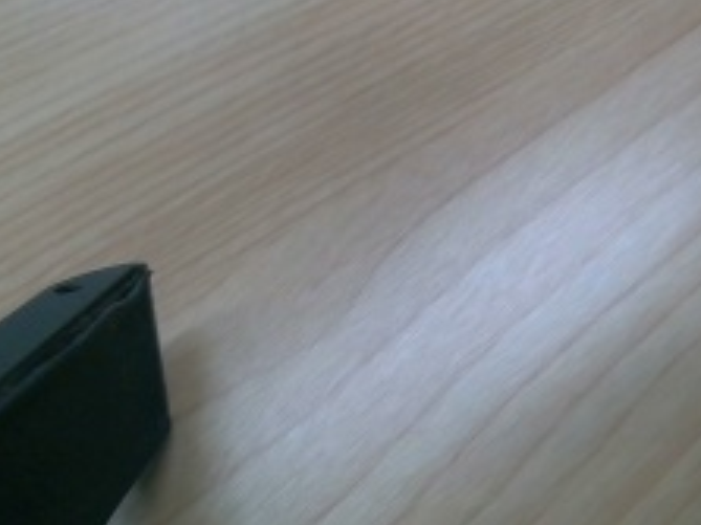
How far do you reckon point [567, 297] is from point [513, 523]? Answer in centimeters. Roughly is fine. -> I'd say 4 cm.
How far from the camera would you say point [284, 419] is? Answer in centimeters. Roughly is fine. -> 10 cm from the camera.
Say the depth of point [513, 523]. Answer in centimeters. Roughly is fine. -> It's 9 cm away.
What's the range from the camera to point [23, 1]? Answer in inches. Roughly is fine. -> Close to 5 in.
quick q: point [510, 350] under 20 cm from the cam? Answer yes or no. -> Yes
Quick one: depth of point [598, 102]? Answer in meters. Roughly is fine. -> Looks like 0.12 m.
